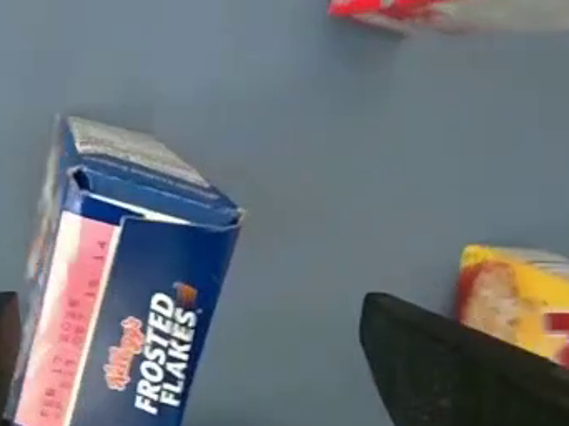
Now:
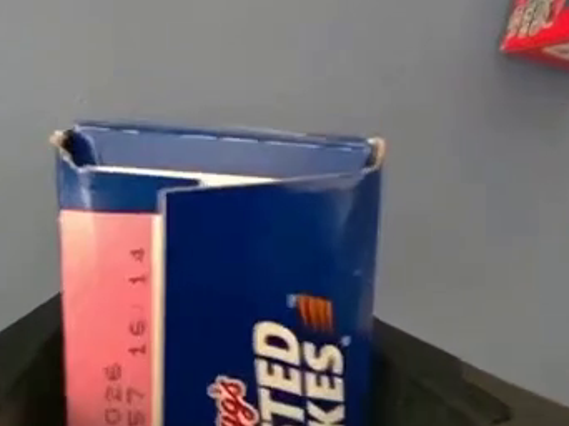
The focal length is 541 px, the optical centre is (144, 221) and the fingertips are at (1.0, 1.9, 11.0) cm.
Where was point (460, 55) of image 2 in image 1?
[298, 15]
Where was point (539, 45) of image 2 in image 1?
[349, 13]
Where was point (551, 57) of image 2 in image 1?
[360, 20]
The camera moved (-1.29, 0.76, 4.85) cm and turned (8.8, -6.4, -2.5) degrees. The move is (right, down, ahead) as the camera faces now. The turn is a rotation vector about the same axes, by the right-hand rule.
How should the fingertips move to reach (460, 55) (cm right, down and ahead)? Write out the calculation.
In image 1: (298, 15)
Lens distortion: small
Without the rotation = (298, 15) rotated by (-8.8, 6.4, 2.5) degrees = (364, 108)
Parallax in x = 364 - 460 = -96 px
Pixels from centre = 364 - 144 = 220 px
Depth = (focal length × move right - pixels from centre × move ahead) / parallax = (541 × (-1.29) - 220 × 4.85) / (-96) = (-697.89 - 1067) / (-96) = -1764.89 / (-96) = 18.4 cm
Right of the camera ≈ 10.9 cm
Down from the camera ≈ -5.7 cm
From the fingertips = (right, down, depth) - fingertips = (10.9, -5.7, 18.4) - (1.0, 1.9, 11.0) = (9.9, -7.6, 7.4) cm
Would the fingertips close on that exact spot? no
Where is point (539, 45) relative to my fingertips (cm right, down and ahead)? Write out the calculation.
In image 1: (349, 13)
Lens distortion: small
Without the rotation = (349, 13) rotated by (-8.8, 6.4, 2.5) degrees = (418, 106)
Parallax in x = 418 - 539 = -121 px
Pixels from centre = 418 - 144 = 274 px
Depth = (focal length × move right - pixels from centre × move ahead) / parallax = (541 × (-1.29) - 274 × 4.85) / (-121) = (-697.89 - 1328.9) / (-121) = -2026.79 / (-121) = 16.8 cm
Right of the camera ≈ 12.5 cm
Down from the camera ≈ -5.5 cm
From the fingertips = (right, down, depth) - fingertips = (12.5, -5.5, 16.8) - (1.0, 1.9, 11.0) = (11.5, -7.4, 5.8) cm
Would the fingertips close on that exact spot? no
